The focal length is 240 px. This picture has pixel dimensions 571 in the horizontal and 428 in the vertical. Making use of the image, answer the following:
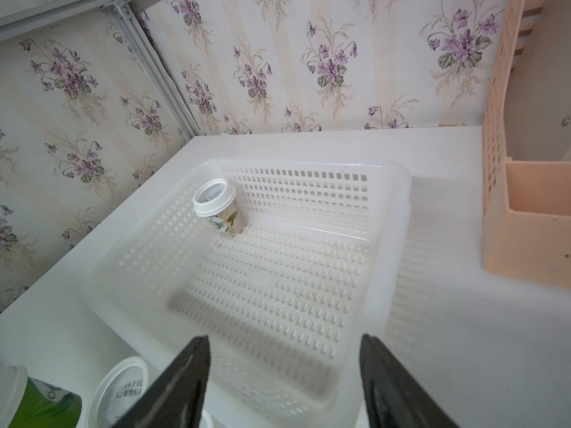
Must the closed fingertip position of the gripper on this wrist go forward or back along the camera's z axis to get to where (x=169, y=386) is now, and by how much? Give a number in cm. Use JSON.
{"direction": "back", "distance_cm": 2.7}

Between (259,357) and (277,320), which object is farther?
(277,320)

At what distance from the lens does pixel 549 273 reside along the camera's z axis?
23.0 centimetres

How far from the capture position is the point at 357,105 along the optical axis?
0.546 m

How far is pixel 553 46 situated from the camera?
10.78 inches

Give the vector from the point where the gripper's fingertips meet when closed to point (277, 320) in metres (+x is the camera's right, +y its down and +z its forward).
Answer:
(-0.008, 0.074, 0.206)

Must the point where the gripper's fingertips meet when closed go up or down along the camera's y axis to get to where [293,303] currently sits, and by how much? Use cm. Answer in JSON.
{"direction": "down", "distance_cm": 5.7}

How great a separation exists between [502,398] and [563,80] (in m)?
0.286

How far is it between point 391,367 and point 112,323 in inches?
10.46

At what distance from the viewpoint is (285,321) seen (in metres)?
0.296

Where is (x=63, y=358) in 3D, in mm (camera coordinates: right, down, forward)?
(-348, 212, 369)

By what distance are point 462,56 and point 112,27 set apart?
83.0 centimetres

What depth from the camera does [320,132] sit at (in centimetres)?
59.0

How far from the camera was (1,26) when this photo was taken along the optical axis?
46.1 centimetres

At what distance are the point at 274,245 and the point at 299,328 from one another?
13.2 cm

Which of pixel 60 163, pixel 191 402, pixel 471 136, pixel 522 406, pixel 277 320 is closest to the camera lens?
pixel 191 402

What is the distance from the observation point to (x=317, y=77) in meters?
0.551

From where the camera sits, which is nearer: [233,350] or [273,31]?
[233,350]

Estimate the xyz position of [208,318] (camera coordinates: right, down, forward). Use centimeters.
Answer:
(-10.7, 13.5, 33.1)

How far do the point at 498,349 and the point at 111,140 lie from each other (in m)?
0.875

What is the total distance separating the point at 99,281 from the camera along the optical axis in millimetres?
299

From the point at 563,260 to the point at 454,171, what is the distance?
195 millimetres

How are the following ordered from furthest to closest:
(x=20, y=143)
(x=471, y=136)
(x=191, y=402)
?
(x=20, y=143) > (x=471, y=136) > (x=191, y=402)

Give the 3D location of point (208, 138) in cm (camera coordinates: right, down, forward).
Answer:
(-25.7, -23.5, 79.2)

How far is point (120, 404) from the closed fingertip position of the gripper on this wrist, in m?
0.228

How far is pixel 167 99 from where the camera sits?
2.544ft

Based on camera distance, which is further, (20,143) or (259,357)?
(20,143)
